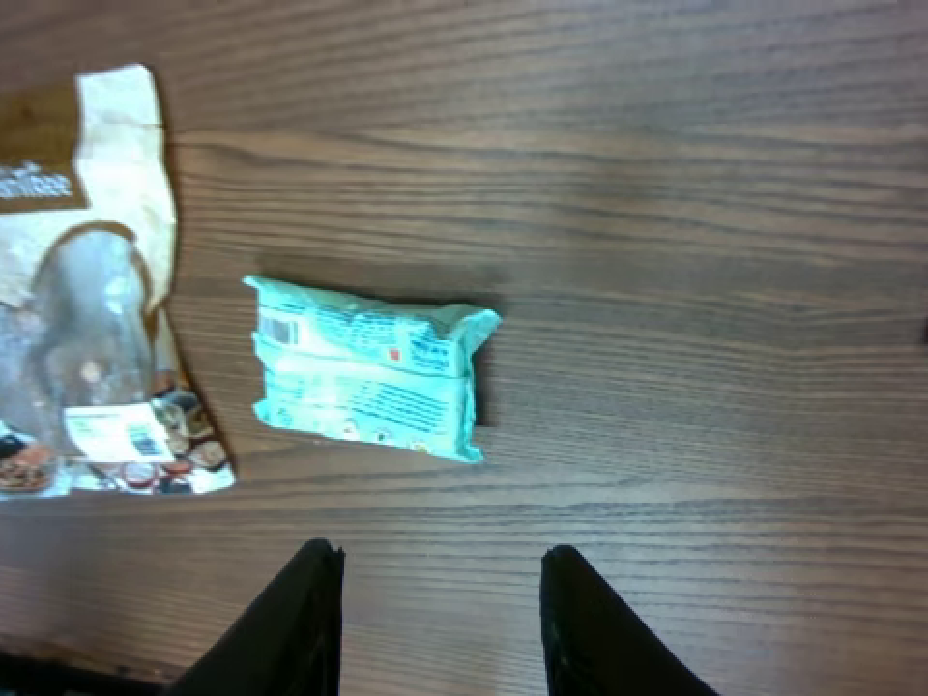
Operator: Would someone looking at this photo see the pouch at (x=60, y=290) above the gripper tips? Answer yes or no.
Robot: yes
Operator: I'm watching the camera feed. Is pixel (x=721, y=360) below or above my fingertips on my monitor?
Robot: above
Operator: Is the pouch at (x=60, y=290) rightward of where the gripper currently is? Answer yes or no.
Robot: no
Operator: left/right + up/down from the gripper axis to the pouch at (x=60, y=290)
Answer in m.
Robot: left 0.210 m, then down 0.039 m
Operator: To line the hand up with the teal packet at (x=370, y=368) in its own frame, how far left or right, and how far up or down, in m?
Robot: left 0.042 m, then down 0.062 m
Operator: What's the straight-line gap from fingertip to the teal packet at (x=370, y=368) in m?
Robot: 0.206 m
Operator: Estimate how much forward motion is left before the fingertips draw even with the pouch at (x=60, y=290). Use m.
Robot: 0.236 m
